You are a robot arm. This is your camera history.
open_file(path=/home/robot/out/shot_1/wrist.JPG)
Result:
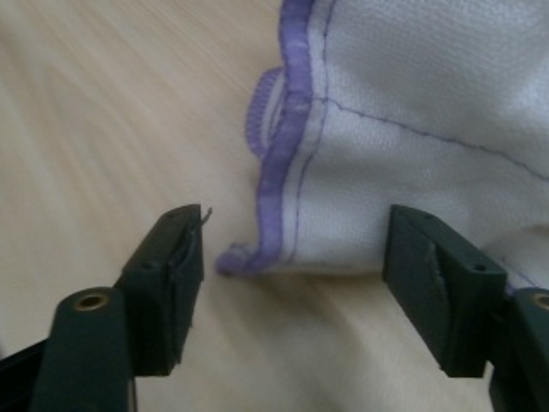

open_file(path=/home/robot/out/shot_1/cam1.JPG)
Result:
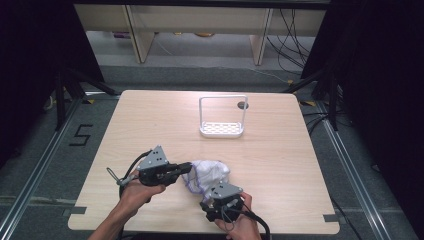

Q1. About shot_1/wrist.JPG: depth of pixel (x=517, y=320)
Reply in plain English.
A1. It's roughly 6.4 cm from the lens.

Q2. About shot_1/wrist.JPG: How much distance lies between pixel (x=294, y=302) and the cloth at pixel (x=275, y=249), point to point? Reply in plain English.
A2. 3.1 cm

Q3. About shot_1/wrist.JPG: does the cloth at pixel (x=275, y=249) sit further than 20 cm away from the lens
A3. No.

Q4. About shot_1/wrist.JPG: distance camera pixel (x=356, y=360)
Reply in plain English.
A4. I'd estimate 12.5 cm.

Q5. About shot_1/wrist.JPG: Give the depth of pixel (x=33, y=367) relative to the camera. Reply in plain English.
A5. About 6.3 cm.

